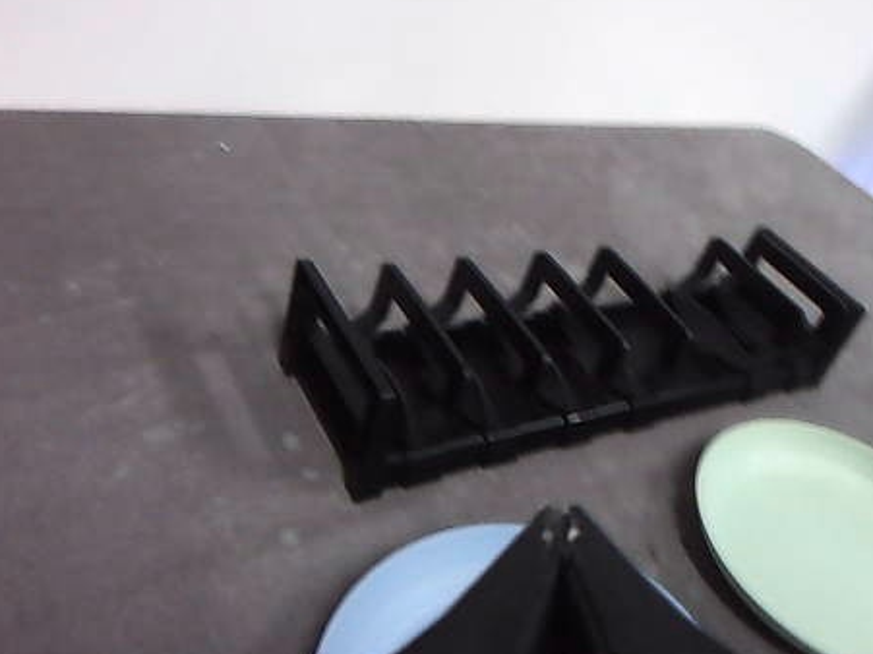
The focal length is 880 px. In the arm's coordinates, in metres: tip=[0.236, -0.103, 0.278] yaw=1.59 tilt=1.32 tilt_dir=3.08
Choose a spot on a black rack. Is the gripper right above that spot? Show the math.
Black rack: at (422, 397)
Going straight down, the gripper lands: below the picture
Gap right in the picture ≈ -0.016 m
Gap up in the picture ≈ 0.308 m
Picture right, in the arm's axes = (cos(yaw), sin(yaw)) = (cos(1.59), sin(1.59)) = (-0.019, 1.000)
Picture up, in the arm's axes = (-sin(yaw), cos(yaw)) = (-1.000, -0.019)
Move = gap right × picture right + gap up × picture up = -0.016 × (-0.019, 1.000) + 0.308 × (-1.000, -0.019) = (-0.308, -0.022) m
Goal = tip + move = (0.236, -0.103) + (-0.308, -0.022) = (-0.072, -0.125) m
Distance to move = √((-0.308)² + (-0.022)²) = 0.309 m
Lined up (within 0.02 m)? 0.309 ≥ 0.02, so no
